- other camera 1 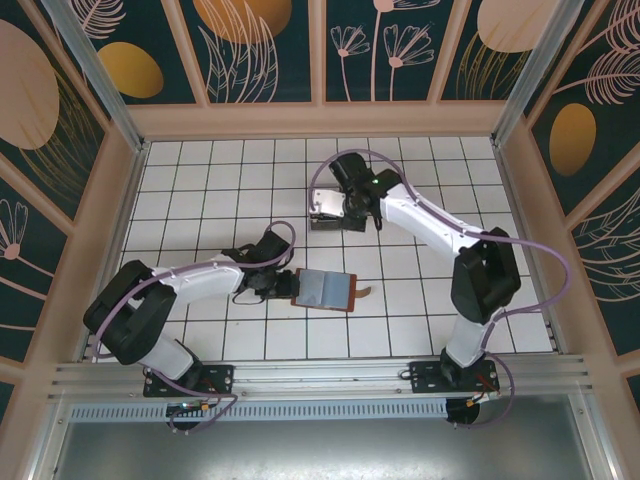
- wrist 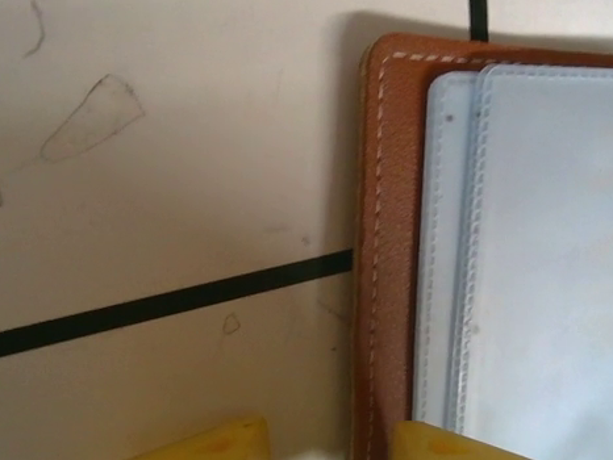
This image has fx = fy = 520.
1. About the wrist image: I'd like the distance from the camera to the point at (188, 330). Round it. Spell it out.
Nine centimetres.
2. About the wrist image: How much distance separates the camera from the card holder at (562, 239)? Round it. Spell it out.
Nine centimetres.
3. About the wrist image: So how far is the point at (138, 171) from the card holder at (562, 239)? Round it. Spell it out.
Seven centimetres.
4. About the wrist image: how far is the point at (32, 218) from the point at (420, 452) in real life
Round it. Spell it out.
Seven centimetres.
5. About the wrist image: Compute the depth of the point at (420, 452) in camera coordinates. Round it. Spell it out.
Seven centimetres.
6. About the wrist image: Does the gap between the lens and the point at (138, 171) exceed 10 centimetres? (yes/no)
No.
